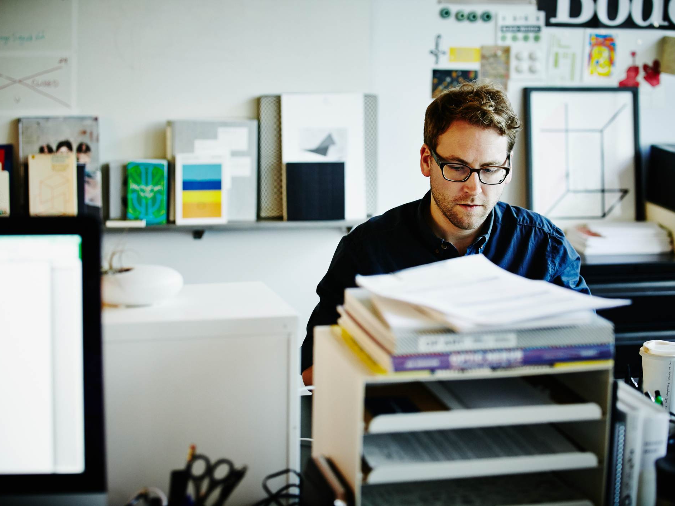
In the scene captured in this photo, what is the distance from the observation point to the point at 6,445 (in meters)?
0.78

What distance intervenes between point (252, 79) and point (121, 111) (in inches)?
21.0

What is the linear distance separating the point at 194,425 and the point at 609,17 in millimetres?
2790

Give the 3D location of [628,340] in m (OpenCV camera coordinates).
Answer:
(1.14, 0.34, 2.75)

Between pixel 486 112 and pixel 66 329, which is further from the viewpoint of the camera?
pixel 486 112

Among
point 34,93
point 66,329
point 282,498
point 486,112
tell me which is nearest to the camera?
point 66,329

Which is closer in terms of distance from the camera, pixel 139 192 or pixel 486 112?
pixel 486 112

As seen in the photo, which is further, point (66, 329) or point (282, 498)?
point (282, 498)

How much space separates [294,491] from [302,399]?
1.32 feet

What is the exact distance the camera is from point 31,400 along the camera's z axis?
78 cm

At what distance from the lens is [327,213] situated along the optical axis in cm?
284

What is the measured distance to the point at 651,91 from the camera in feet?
10.2

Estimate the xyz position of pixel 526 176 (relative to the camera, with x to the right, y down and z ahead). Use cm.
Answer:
(81, -33, 303)

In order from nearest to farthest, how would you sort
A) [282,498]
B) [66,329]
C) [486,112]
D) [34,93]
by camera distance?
[66,329] → [282,498] → [486,112] → [34,93]

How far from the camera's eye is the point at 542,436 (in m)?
0.93

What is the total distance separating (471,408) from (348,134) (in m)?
2.13

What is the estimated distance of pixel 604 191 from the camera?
3101mm

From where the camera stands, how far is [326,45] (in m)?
2.84

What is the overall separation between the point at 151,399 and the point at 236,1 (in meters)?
2.21

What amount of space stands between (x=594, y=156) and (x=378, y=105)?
0.98 meters

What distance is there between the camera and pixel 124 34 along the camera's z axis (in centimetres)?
274

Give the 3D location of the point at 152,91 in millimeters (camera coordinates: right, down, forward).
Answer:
(-732, -641, 2783)

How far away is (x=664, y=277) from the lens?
9.12ft
